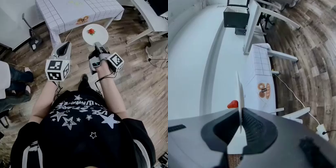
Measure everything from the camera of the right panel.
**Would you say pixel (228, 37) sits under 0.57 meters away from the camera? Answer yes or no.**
No

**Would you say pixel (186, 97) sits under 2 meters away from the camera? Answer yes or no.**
Yes

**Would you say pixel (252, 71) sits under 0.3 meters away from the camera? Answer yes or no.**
No

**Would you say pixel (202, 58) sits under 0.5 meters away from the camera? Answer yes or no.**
No

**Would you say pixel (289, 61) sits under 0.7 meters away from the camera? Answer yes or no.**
No

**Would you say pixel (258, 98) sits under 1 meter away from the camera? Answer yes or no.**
Yes

